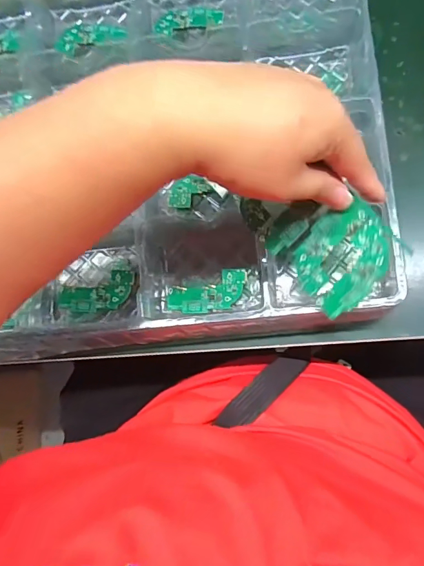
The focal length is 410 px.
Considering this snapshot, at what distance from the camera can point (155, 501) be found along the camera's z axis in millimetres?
187

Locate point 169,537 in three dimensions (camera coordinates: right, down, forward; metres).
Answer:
(-0.017, 0.109, 0.175)

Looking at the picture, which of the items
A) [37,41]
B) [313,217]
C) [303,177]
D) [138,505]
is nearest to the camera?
[138,505]

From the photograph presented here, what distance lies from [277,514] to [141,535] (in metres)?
0.062

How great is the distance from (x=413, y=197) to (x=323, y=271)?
12.3 centimetres

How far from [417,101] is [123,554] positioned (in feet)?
1.209

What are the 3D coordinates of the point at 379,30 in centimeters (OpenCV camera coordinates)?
(14.5, -21.8, 34.1)

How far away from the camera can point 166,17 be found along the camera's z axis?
36.4cm

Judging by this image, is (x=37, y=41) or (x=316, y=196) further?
(x=37, y=41)

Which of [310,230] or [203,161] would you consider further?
[310,230]

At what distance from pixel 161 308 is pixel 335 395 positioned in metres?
0.163

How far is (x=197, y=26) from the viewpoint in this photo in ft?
1.174

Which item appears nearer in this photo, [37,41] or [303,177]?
[303,177]

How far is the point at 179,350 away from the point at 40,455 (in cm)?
12.6

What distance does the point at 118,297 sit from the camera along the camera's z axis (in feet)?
1.086

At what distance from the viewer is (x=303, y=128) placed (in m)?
0.192

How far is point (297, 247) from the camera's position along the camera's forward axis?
10.52 inches

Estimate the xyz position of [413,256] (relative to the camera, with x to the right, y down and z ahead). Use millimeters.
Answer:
(161, -21, 309)

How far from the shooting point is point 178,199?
0.334 metres

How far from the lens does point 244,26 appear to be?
0.309m

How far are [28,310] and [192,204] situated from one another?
153 mm

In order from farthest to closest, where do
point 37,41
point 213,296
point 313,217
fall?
point 37,41 > point 213,296 > point 313,217

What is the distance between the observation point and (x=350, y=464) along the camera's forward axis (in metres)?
0.248
